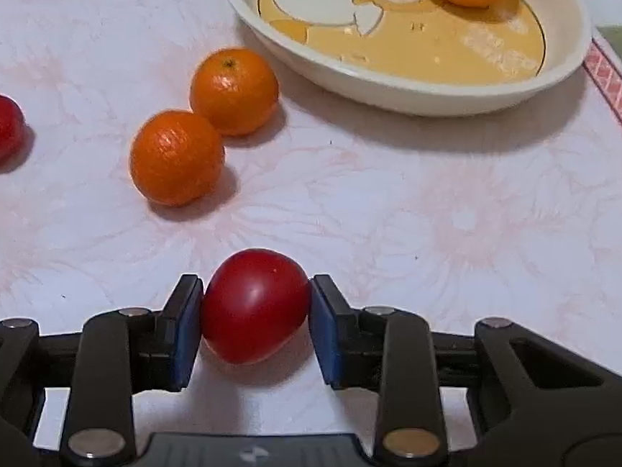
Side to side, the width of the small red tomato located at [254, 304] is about 3.1 cm.
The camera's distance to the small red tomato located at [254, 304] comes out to 13.1 cm.
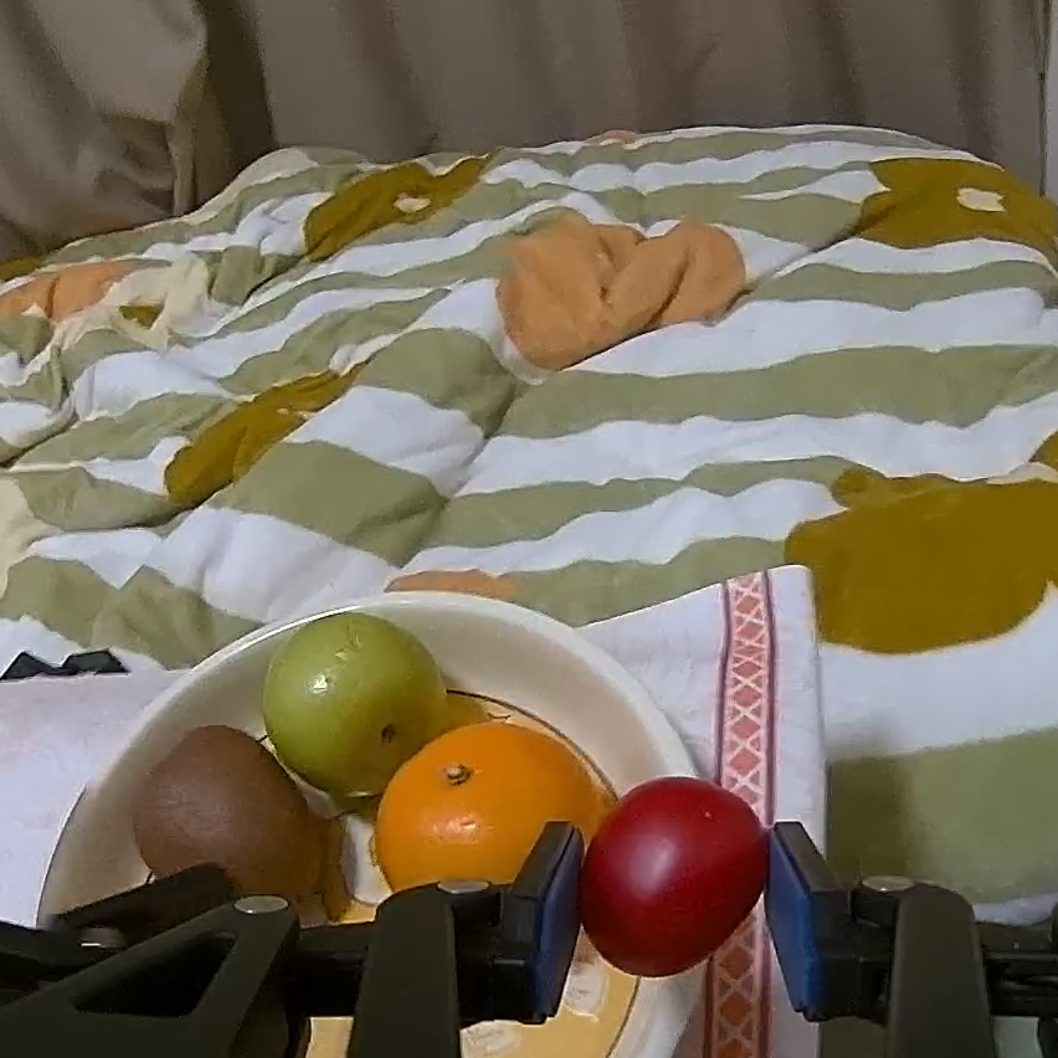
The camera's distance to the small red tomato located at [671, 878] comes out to 13.0 cm.
